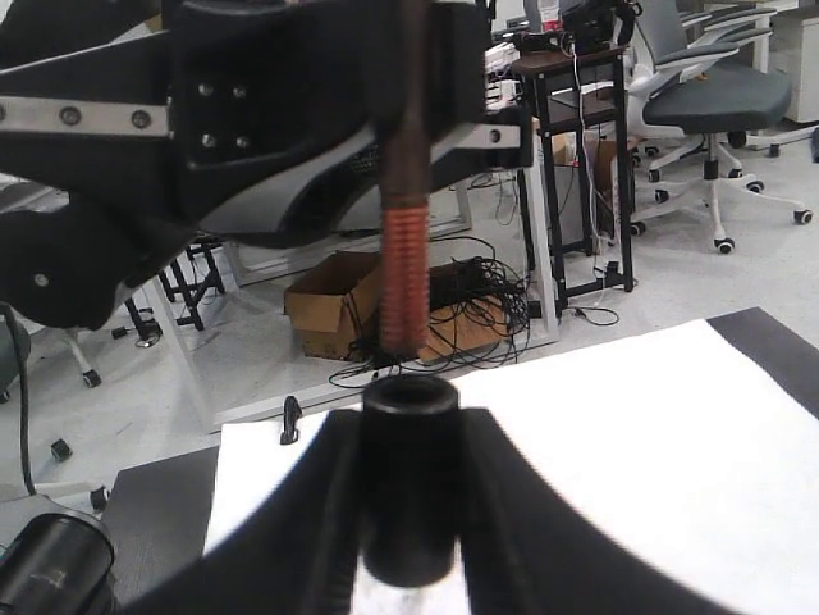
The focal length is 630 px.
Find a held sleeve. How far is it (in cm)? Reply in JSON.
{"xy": [411, 511], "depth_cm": 10.6}
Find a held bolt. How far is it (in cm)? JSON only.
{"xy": [407, 255], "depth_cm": 10.8}
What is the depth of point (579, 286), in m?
2.315
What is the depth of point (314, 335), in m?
2.249
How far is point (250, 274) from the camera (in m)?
3.105
